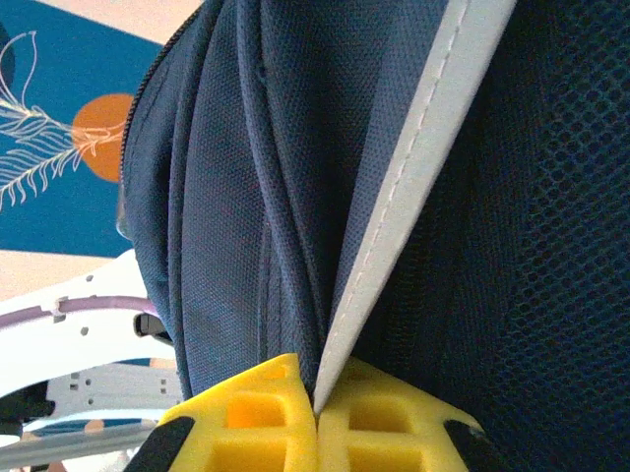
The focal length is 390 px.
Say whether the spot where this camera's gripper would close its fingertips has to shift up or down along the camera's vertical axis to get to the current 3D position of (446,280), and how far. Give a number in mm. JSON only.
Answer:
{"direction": "up", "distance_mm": 24}

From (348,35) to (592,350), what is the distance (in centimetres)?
8.4

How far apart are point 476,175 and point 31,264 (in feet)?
2.624

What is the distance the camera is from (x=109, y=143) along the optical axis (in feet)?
2.314

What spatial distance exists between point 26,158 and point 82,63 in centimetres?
19.1

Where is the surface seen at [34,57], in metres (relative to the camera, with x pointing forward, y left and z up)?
(0.632, 0.458, 0.293)

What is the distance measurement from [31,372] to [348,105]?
28.2cm

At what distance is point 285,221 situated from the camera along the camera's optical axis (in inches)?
3.07

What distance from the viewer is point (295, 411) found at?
6.6cm

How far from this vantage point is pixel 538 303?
0.083m

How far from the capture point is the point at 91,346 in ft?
0.787

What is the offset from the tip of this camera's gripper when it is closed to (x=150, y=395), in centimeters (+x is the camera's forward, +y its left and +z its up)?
(34.9, 18.9, -15.3)

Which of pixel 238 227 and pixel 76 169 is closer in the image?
pixel 238 227

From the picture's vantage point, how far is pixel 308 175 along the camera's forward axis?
79mm

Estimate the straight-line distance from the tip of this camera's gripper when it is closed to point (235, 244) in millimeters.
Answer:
40

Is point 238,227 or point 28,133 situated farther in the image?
point 28,133

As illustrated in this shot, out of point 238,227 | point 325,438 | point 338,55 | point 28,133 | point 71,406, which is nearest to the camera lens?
point 325,438

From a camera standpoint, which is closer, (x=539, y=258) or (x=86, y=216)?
(x=539, y=258)

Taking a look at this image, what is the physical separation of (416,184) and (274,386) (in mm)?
46

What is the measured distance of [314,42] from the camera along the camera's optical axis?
7.9cm

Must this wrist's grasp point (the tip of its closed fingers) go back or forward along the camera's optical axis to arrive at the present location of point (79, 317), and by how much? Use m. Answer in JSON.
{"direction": "forward", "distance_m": 0.139}

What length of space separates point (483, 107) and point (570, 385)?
0.063 metres

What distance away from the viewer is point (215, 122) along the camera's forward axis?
0.100 m

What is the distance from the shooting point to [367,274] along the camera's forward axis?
6.4cm

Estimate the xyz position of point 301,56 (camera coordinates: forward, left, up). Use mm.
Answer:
(78, 2, 36)

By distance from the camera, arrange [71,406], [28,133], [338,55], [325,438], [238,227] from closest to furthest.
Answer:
[325,438]
[338,55]
[238,227]
[71,406]
[28,133]

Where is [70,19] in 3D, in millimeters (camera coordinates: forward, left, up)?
(647, 409, 365)
